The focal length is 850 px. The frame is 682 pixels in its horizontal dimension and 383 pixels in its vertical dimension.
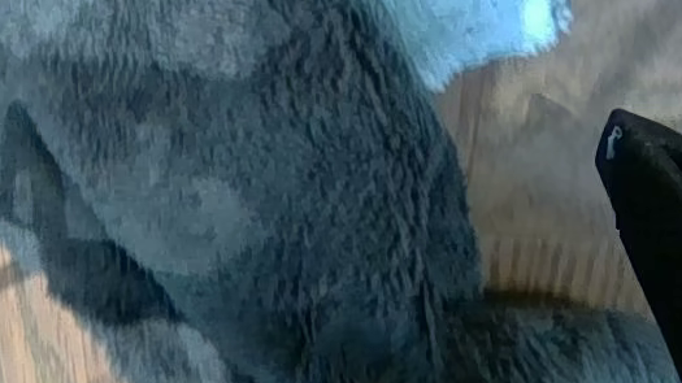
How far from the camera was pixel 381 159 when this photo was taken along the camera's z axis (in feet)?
0.368

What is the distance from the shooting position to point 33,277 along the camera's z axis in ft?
0.648

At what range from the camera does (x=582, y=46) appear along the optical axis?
17.3 cm

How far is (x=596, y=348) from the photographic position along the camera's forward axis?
4.78 inches

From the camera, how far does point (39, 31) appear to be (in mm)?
153

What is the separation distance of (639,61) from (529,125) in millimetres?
24

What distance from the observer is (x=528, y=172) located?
187 mm

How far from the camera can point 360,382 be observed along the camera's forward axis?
11.8cm

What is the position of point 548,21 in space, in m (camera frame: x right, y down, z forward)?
(0.038, -0.032, 0.166)

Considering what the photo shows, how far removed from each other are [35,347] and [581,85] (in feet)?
0.465

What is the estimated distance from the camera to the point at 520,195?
0.189 metres

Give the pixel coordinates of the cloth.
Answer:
(244, 220)

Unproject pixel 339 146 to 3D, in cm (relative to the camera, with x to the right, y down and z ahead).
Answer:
(-0.1, -0.6, 11.1)
